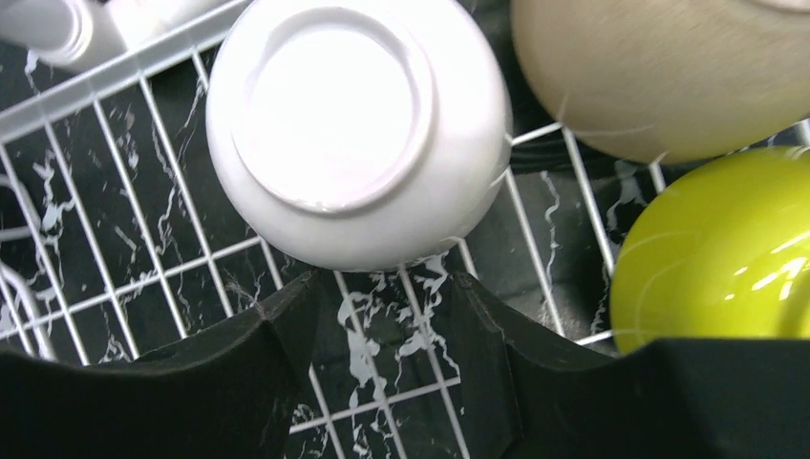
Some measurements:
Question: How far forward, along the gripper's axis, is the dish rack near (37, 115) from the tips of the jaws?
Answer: 7.7 centimeters

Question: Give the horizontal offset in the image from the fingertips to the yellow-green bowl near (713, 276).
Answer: right by 9.8 centimeters

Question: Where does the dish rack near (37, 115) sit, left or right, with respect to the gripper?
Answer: left

